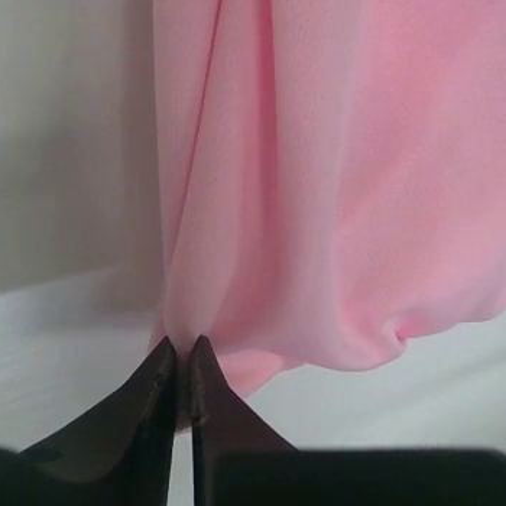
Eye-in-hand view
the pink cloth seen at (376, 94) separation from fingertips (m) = 0.098
